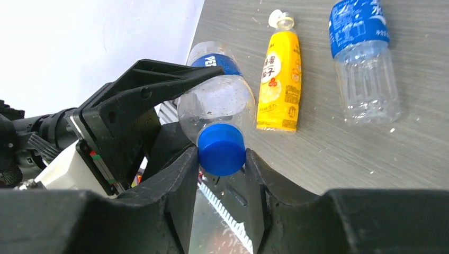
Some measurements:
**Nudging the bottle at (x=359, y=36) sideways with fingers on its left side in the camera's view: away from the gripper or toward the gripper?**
Away from the gripper

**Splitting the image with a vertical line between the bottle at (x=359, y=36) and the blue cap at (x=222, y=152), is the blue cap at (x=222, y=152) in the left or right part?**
Left

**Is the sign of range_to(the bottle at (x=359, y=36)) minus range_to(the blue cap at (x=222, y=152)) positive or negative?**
Positive

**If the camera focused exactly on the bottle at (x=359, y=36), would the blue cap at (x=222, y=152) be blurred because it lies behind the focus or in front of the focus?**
In front of the focus

